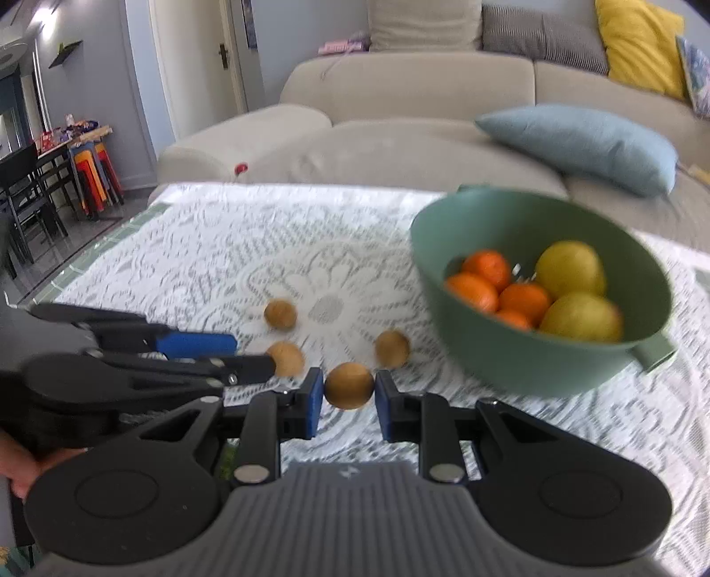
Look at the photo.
Looking at the green bowl at (533, 355) and pixel (333, 278), what sits nearer the lens is the green bowl at (533, 355).
The direct distance between the green bowl at (533, 355) and pixel (267, 210) works out to 44 centimeters.
The direct distance between pixel (174, 296) and pixel (185, 301) works out to 2 centimeters.
In this photo, of pixel (603, 362) and pixel (267, 210), the more distant one is pixel (267, 210).
The distance of pixel (412, 35) from pixel (333, 278) is about 116 centimeters.
